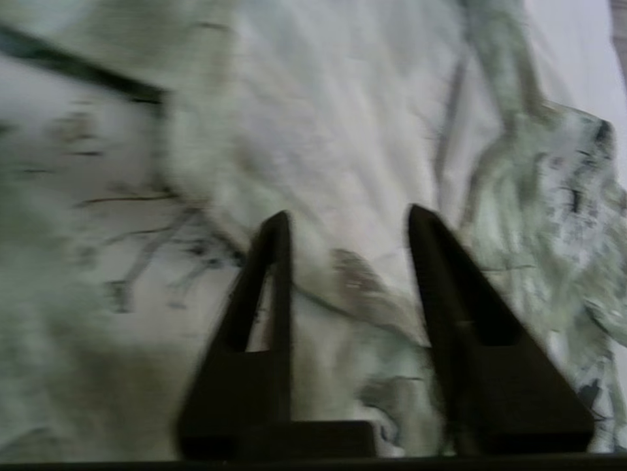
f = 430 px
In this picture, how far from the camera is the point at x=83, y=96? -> 13 centimeters
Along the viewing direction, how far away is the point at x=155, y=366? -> 13 centimeters
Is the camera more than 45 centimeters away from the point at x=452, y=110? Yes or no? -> no
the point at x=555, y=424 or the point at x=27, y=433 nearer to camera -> the point at x=555, y=424
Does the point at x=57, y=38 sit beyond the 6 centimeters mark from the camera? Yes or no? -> yes
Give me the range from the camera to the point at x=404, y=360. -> 19 centimeters
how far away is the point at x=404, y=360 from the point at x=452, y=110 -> 15 centimeters
